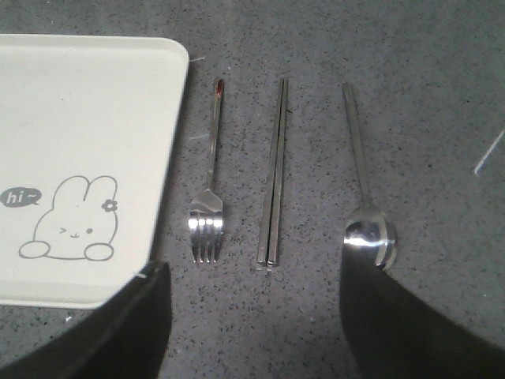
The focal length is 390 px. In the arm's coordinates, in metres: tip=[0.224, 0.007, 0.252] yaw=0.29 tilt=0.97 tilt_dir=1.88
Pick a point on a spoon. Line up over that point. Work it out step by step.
Spoon: pixel (371, 234)
Going straight down, the gripper lands at: (270, 370)
Error right in the picture ~ 0.076 m
Error up in the picture ~ 0.087 m
Picture right, in the arm's axes = (cos(yaw), sin(yaw)) = (cos(0.29), sin(0.29)) = (0.958, 0.286)
Picture up, in the arm's axes = (-sin(yaw), cos(yaw)) = (-0.286, 0.958)
Move = error right * picture right + error up * picture up = 0.076 * (0.958, 0.286) + 0.087 * (-0.286, 0.958) = (0.048, 0.105) m
Target = tip + move = (0.224, 0.007) + (0.048, 0.105) = (0.272, 0.112) m
Distance to move = sqrt(0.048**2 + 0.105**2) = 0.115 m
Lined up already (within 0.02 m)? 0.115 >= 0.02, so no
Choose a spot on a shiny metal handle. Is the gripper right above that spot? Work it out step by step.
Shiny metal handle: pixel (348, 92)
Going straight down, the gripper lands at: (270, 370)
Error right in the picture ~ 0.083 m
Error up in the picture ~ 0.231 m
Picture right, in the arm's axes = (cos(yaw), sin(yaw)) = (cos(0.29), sin(0.29)) = (0.958, 0.286)
Picture up, in the arm's axes = (-sin(yaw), cos(yaw)) = (-0.286, 0.958)
Move = error right * picture right + error up * picture up = 0.083 * (0.958, 0.286) + 0.231 * (-0.286, 0.958) = (0.013, 0.245) m
Target = tip + move = (0.224, 0.007) + (0.013, 0.245) = (0.237, 0.252) m
Distance to move = sqrt(0.013**2 + 0.245**2) = 0.245 m
Lined up (within 0.02 m)? 0.245 >= 0.02, so no
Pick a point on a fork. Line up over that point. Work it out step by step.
Fork: pixel (206, 207)
Going straight down, the gripper lands at: (270, 370)
Error right in the picture ~ -0.043 m
Error up in the picture ~ 0.111 m
Picture right, in the arm's axes = (cos(yaw), sin(yaw)) = (cos(0.29), sin(0.29)) = (0.958, 0.286)
Picture up, in the arm's axes = (-sin(yaw), cos(yaw)) = (-0.286, 0.958)
Move = error right * picture right + error up * picture up = -0.043 * (0.958, 0.286) + 0.111 * (-0.286, 0.958) = (-0.073, 0.094) m
Target = tip + move = (0.224, 0.007) + (-0.073, 0.094) = (0.151, 0.101) m
Distance to move = sqrt((-0.073)**2 + 0.094**2) = 0.119 m
Lined up already (within 0.02 m)? 0.119 >= 0.02, so no
